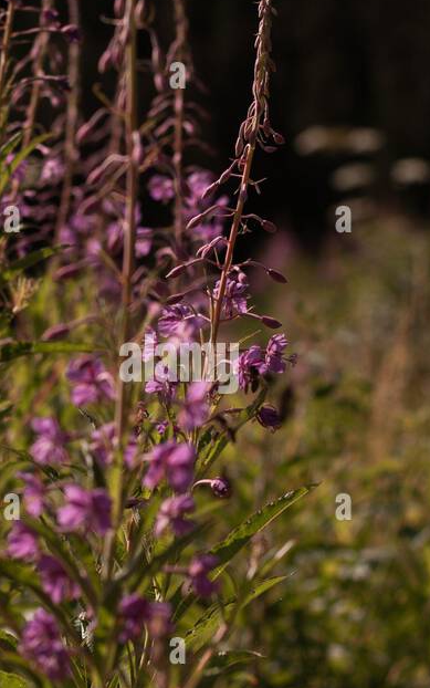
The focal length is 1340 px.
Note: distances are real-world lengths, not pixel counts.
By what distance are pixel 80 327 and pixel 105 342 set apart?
77 cm

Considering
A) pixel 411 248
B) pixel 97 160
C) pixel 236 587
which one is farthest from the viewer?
pixel 411 248

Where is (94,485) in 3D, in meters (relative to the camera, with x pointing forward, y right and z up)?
(1.52, -0.14, -0.16)

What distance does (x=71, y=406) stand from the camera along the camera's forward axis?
2.63 m

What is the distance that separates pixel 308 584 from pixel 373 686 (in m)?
0.31

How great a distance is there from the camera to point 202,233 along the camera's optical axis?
2.38m

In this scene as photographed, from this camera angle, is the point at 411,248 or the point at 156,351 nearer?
the point at 156,351

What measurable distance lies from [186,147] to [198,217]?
3.95 ft

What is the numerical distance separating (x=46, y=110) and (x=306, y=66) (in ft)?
41.3

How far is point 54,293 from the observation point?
125 inches

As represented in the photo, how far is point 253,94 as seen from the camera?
1.56m

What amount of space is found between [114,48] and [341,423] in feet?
6.58

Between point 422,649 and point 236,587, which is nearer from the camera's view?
point 236,587

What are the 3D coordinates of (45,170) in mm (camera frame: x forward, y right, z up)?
(2464, -309, 315)

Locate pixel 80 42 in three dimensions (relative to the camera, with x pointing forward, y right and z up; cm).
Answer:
(218, -22, 48)

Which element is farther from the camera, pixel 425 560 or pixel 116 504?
pixel 425 560

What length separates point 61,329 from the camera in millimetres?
1399

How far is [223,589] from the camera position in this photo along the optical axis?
5.52ft

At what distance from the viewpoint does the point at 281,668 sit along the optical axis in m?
3.07

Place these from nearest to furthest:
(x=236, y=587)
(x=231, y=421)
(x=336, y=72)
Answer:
(x=236, y=587)
(x=231, y=421)
(x=336, y=72)

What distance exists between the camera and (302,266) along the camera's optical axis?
1290cm

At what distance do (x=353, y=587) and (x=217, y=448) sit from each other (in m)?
1.75

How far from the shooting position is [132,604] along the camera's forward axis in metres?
1.28
